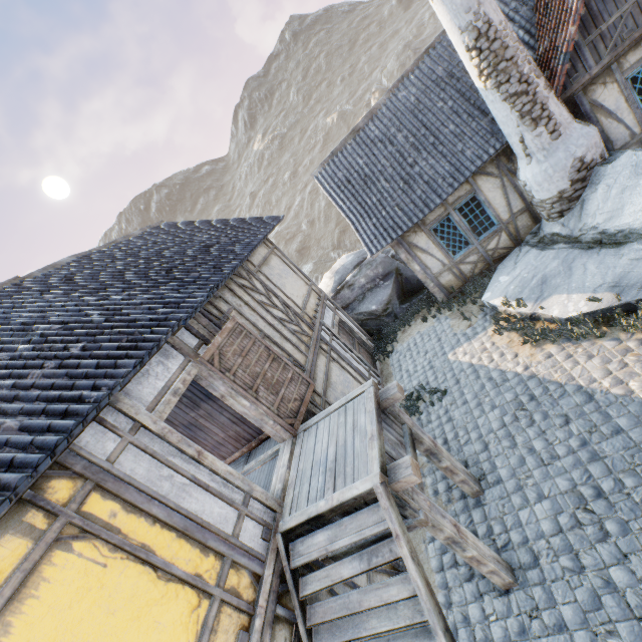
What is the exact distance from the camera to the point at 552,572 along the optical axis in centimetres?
444

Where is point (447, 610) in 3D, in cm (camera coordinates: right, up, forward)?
(198, -452, 501)

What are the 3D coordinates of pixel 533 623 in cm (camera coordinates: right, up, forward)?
(280, -399, 423)

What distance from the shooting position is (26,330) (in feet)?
15.7

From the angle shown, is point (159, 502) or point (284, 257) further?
point (284, 257)

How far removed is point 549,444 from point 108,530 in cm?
652

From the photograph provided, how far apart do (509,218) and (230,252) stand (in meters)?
8.07

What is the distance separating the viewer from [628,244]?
659 cm

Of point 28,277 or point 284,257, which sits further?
point 284,257

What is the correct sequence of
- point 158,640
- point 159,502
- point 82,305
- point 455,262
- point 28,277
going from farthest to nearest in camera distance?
point 455,262, point 28,277, point 82,305, point 159,502, point 158,640

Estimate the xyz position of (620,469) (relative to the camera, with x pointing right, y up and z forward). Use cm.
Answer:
(434, -216, 465)

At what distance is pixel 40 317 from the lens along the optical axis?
5121mm

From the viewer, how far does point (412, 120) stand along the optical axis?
31.4ft

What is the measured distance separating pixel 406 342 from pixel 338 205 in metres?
5.21

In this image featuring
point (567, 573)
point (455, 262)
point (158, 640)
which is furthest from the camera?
point (455, 262)

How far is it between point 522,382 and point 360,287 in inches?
281

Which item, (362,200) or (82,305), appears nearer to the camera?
(82,305)

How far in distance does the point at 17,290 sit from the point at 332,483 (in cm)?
698

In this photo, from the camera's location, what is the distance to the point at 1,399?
10.9 feet

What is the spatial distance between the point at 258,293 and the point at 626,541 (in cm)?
767

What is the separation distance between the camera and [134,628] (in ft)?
9.45

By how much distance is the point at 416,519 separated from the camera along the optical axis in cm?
390

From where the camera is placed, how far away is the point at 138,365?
150 inches
